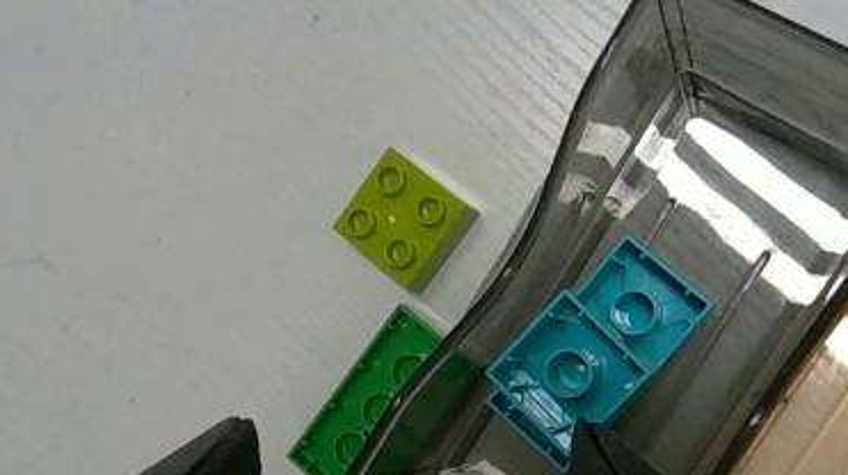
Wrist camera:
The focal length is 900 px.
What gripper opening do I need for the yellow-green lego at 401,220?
approx. 3.4 cm
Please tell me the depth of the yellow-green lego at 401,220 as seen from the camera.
approx. 27.5 cm
